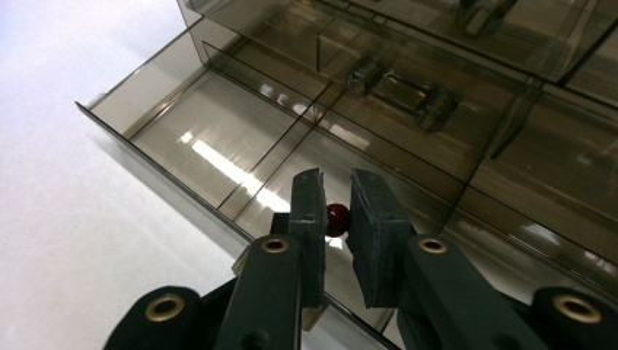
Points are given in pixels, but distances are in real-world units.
Query: What is the distance between point (300, 131) and point (470, 330), measured point to point?
Result: 12 cm
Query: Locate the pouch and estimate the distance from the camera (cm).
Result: not in the image
Query: For this image, determine the depth of the small dark red bead at (337, 216).
Result: 9 cm
